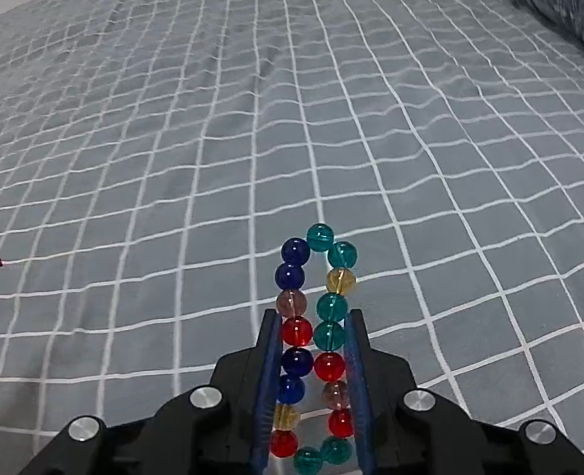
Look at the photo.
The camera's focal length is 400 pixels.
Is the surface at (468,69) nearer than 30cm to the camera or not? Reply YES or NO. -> NO.
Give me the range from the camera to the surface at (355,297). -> Roughly 23.4cm.
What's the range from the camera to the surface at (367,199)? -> Around 28.7cm.
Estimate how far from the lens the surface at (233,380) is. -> The surface at (233,380) sits about 8.4cm away.
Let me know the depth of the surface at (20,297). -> Maybe 26.3cm.
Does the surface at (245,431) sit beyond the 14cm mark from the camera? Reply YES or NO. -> NO.
